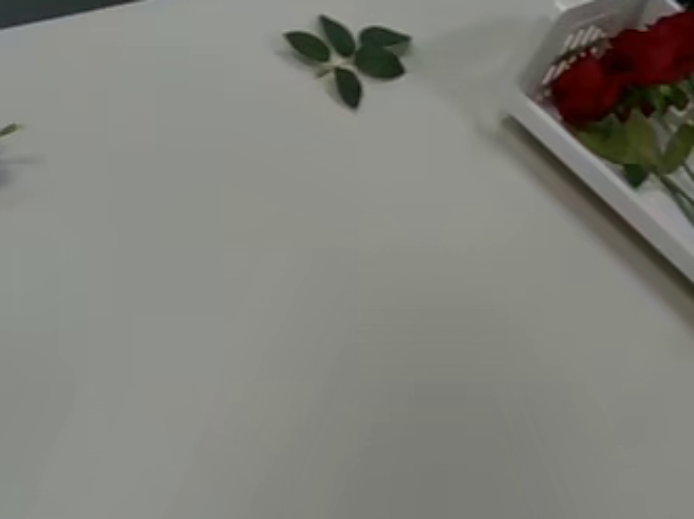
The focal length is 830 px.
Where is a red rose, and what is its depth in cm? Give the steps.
Location: (583, 91)
Edges: (563, 71), (606, 115)
Size in pixels = √((606 − 563)² + (115 − 71)²) = 62 px
Real size ≈ 6.1 cm
Depth = focal length × real size / size in pixels = 830 × 6.1 / 62 = 81.7 cm
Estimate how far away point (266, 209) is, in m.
0.59
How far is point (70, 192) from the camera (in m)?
0.52
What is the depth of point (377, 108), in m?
0.73
